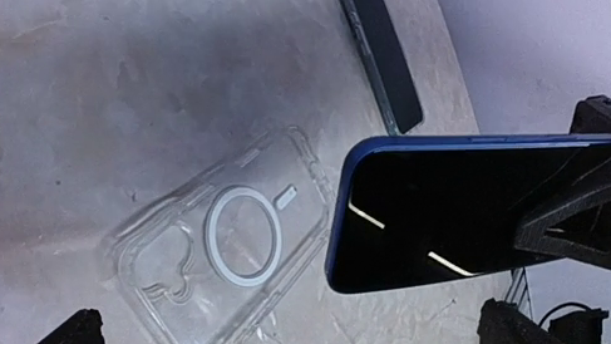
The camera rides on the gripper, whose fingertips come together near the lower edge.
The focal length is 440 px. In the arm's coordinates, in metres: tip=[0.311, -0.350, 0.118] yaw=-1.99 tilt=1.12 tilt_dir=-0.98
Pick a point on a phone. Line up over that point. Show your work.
Phone: at (430, 209)
Going straight down, the gripper lands at: (95, 312)
Offset right in the picture ≈ 0.074 m
Offset up in the picture ≈ 0.040 m
Picture right, in the arm's axes = (cos(yaw), sin(yaw)) = (cos(-1.99), sin(-1.99)) = (-0.407, -0.913)
Picture up, in the arm's axes = (-sin(yaw), cos(yaw)) = (0.913, -0.407)
Move = offset right × picture right + offset up × picture up = 0.074 × (-0.407, -0.913) + 0.040 × (0.913, -0.407) = (0.006, -0.084) m
New position = tip + move = (0.311, -0.350) + (0.006, -0.084) = (0.317, -0.434) m
Length of the move = √(0.006² + (-0.084)²) = 0.084 m
Already lined up (within 0.02 m)? 0.084 ≥ 0.02, so no
